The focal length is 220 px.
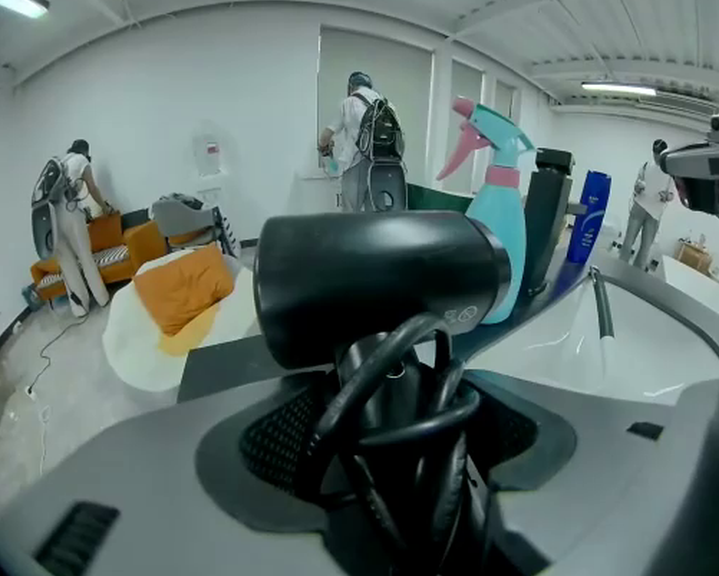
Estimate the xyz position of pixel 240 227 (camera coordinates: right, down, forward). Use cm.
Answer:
(-144.6, -68.8, 244.0)

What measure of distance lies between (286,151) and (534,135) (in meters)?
4.590

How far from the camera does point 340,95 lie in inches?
79.66

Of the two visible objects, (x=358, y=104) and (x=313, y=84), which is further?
(x=313, y=84)

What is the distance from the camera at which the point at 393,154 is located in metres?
1.396

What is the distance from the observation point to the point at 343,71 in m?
1.862

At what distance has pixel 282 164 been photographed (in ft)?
7.290

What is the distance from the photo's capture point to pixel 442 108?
90.43 inches

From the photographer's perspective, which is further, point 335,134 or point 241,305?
point 335,134

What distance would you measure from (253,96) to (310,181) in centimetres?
120.5

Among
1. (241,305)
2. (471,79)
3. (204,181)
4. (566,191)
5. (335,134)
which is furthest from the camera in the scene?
(471,79)

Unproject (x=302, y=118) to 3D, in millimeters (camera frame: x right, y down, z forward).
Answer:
(-717, -1865, 2014)

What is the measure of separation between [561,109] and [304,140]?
505.6 cm

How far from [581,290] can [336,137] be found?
5.934 feet

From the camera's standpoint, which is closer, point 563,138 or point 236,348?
point 236,348

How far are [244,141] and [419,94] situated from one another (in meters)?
2.374

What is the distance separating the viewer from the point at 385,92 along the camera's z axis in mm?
2131

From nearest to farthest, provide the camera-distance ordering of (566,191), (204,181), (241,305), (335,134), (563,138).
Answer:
(566,191) → (241,305) → (335,134) → (204,181) → (563,138)

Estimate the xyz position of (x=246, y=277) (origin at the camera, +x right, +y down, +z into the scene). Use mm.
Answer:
(-727, -54, 1345)

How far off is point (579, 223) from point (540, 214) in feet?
0.680

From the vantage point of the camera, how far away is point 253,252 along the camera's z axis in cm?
245.8

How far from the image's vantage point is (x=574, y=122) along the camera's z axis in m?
2.307

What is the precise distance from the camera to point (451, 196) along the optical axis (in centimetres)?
219.2
